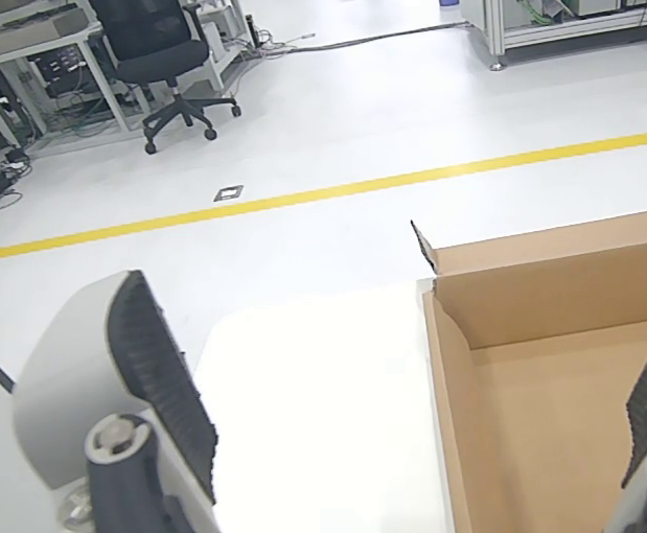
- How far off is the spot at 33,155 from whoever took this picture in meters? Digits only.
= 3.62
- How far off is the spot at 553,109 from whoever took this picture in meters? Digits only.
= 2.29
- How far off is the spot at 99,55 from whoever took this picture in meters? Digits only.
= 3.35
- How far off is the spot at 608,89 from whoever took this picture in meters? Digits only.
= 2.32
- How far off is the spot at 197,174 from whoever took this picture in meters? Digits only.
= 2.70
